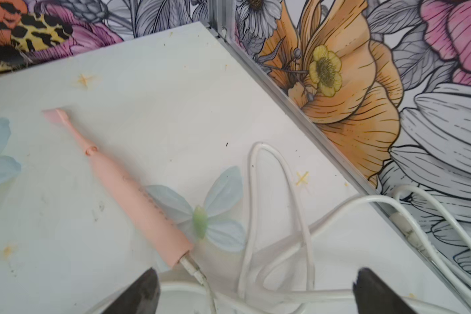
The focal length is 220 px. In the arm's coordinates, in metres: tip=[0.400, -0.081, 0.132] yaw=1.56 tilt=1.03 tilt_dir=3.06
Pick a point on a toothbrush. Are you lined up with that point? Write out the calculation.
Toothbrush: pixel (168, 240)
Where the gripper would land if lowered vertically: (241, 290)
Offset right in the picture ≈ -0.068 m
Offset up in the picture ≈ 0.034 m
Picture right, in the arm's axes = (cos(yaw), sin(yaw)) = (cos(1.56), sin(1.56)) = (0.011, 1.000)
Picture up, in the arm's axes = (-sin(yaw), cos(yaw)) = (-1.000, 0.011)
Move = offset right × picture right + offset up × picture up = -0.068 × (0.011, 1.000) + 0.034 × (-1.000, 0.011) = (-0.035, -0.068) m
New position = tip + move = (0.400, -0.081) + (-0.035, -0.068) = (0.365, -0.149) m
Length of the move = √((-0.035)² + (-0.068)²) = 0.076 m
Lined up (within 0.02 m)? 0.076 ≥ 0.02, so no
